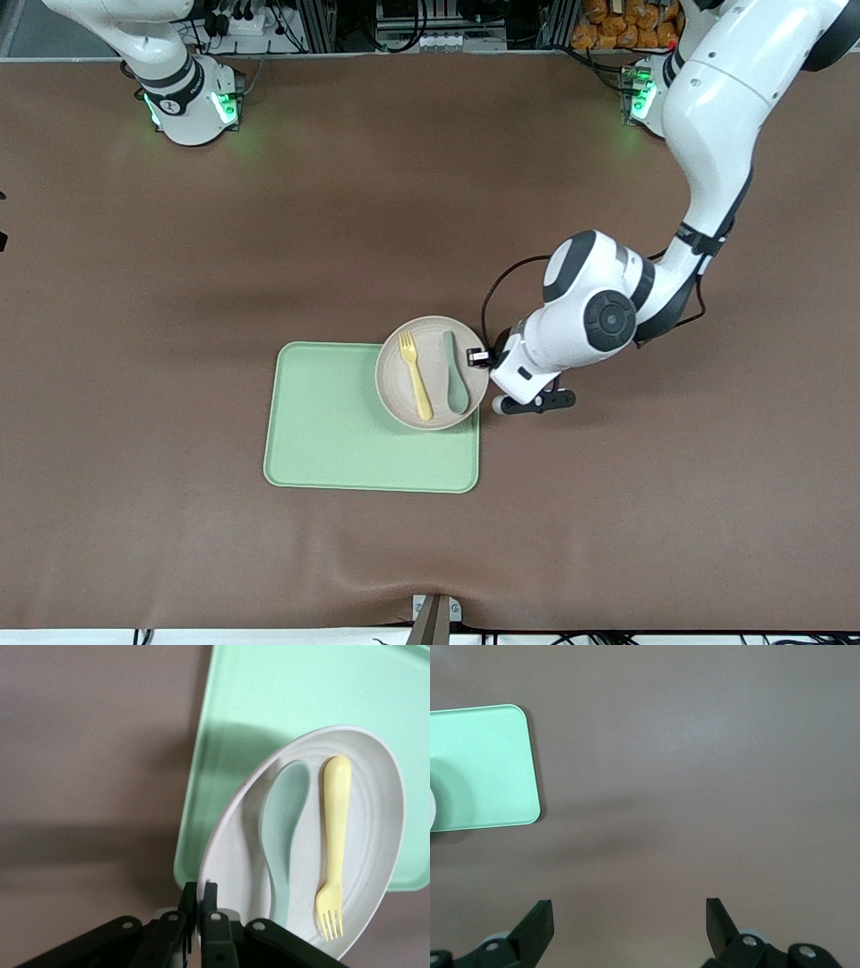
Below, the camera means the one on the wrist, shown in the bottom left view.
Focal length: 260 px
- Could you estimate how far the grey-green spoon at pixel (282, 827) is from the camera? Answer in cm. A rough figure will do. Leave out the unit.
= 16
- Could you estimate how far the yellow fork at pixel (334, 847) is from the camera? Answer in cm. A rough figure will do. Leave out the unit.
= 19
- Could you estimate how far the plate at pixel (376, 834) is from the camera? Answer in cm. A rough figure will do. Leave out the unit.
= 20
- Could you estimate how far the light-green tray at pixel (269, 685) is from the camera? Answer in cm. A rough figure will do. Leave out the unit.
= 21
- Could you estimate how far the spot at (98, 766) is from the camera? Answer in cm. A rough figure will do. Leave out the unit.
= 19
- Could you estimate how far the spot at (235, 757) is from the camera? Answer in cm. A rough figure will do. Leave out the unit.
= 22
